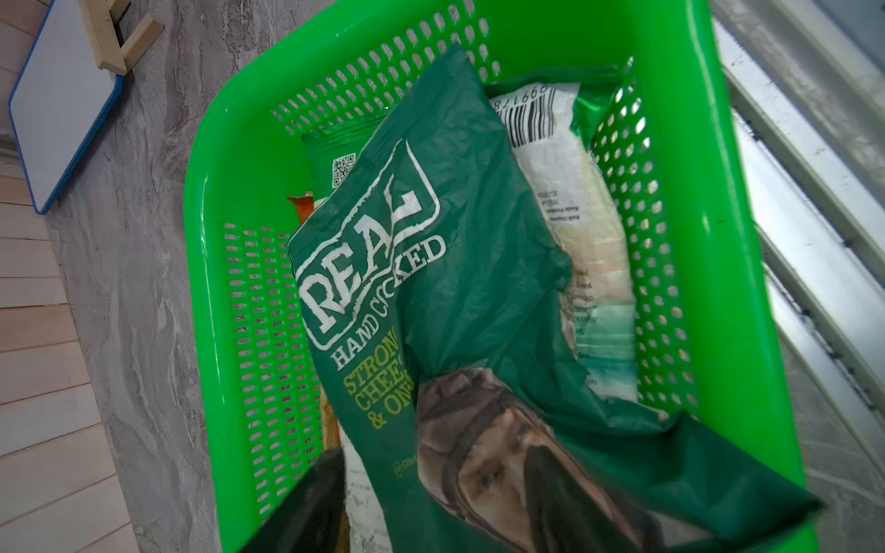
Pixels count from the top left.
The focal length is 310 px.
which way to nudge the arm for the green basket at (342, 70), left or right
left

the dark green bag at (431, 267) less than 0.05 m from the end effector fingertips
Return a boolean.
false

What advance is still needed to bring the fingertips level with the green basket at (342, 70)?
approximately 0.133 m

In the image seen by the wrist camera, must the arm shift upward or downward to aim at the green basket at (342, 70)?
up

